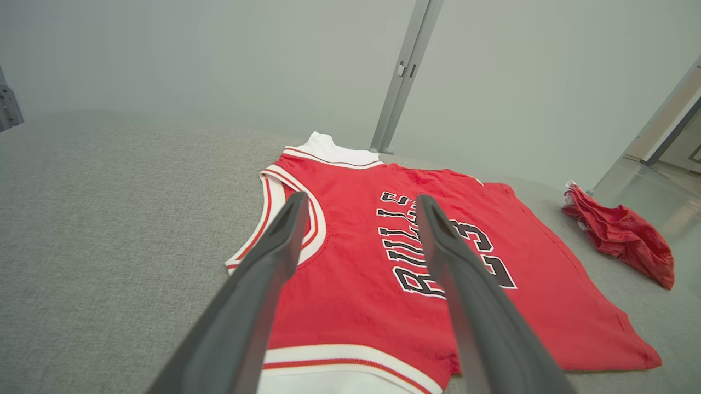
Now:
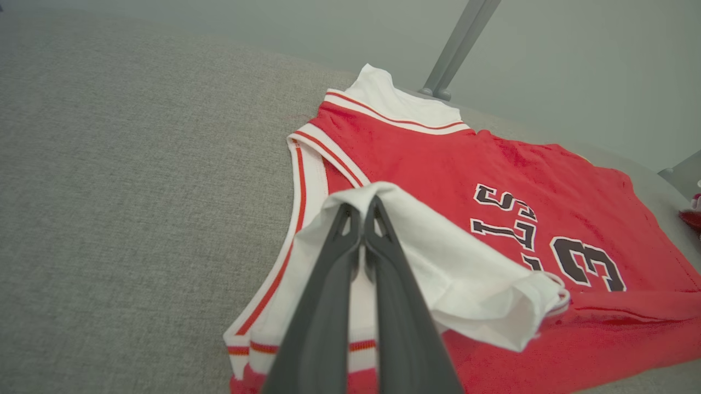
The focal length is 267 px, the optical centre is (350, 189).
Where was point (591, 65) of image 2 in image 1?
[491, 119]
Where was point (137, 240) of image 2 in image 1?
[172, 225]
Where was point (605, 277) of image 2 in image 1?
[476, 240]
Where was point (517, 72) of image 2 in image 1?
[437, 130]
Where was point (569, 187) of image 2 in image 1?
[455, 193]
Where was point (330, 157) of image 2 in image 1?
[287, 182]
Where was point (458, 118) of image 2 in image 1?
[376, 158]
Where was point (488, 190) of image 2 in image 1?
[390, 194]
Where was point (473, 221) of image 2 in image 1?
[378, 209]
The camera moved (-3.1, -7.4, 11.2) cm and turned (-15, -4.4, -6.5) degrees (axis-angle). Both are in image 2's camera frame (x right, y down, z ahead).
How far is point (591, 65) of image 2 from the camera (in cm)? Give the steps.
In image 1: (491, 119)
Lens distortion: too large to triangulate
Estimated depth ≈ 59.3 cm
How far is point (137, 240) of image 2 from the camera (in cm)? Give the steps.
In image 1: (172, 225)
Lens distortion: too large to triangulate
Estimated depth ≈ 13.2 cm
